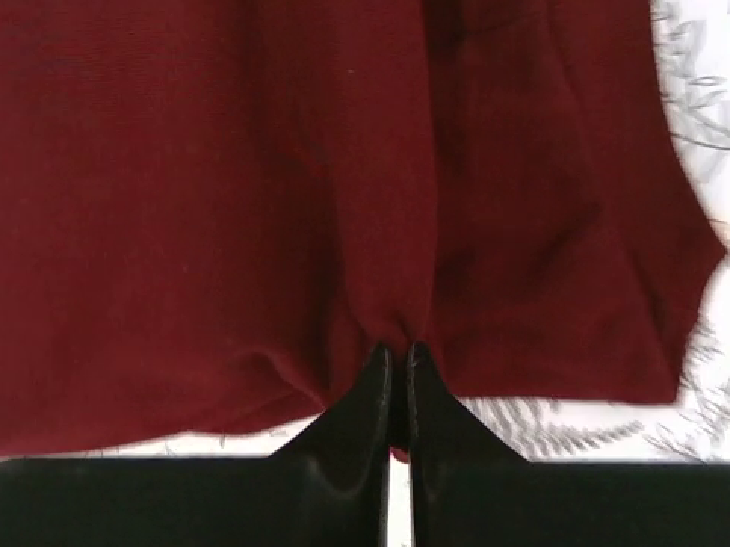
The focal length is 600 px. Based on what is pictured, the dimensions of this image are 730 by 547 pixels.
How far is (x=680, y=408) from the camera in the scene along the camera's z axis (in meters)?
0.176

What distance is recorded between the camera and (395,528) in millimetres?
77

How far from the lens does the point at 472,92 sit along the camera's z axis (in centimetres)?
15.0

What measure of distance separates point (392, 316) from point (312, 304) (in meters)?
0.032

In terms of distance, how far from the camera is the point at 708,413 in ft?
0.573

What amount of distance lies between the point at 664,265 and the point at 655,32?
2.40 inches

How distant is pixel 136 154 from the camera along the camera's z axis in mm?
159

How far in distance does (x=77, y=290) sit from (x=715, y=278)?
17.8 centimetres

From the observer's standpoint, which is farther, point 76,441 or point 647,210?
point 76,441

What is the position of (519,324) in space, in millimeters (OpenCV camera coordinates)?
(43, 14, 165)

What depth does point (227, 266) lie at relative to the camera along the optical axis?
0.530 ft

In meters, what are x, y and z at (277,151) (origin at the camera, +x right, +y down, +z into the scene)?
(-0.023, -0.032, 0.158)

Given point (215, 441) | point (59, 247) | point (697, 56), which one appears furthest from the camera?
point (215, 441)

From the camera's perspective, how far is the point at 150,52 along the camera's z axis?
152mm

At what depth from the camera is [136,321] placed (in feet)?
0.551

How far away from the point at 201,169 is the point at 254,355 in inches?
2.05

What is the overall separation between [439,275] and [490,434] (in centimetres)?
8.1

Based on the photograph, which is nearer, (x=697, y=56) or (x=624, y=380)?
(x=697, y=56)

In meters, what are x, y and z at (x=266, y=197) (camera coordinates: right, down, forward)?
(-0.026, -0.020, 0.160)

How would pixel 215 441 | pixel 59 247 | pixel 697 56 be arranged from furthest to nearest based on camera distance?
pixel 215 441 > pixel 59 247 > pixel 697 56

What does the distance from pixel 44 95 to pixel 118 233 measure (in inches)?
1.52

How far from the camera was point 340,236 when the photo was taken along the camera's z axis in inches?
6.07

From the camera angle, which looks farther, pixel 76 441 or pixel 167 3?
pixel 76 441
